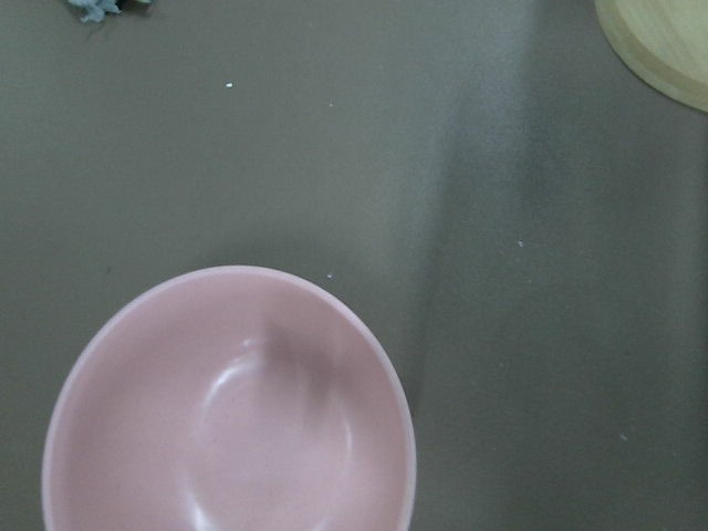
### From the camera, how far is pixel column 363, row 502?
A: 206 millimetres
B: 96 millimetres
A

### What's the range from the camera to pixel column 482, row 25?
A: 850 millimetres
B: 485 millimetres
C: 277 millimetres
C

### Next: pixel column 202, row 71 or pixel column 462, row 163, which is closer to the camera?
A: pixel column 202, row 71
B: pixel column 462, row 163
B

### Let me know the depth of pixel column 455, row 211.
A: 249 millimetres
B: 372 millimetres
A

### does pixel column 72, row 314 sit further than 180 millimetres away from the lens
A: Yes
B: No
A

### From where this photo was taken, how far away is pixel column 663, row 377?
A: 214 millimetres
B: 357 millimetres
A

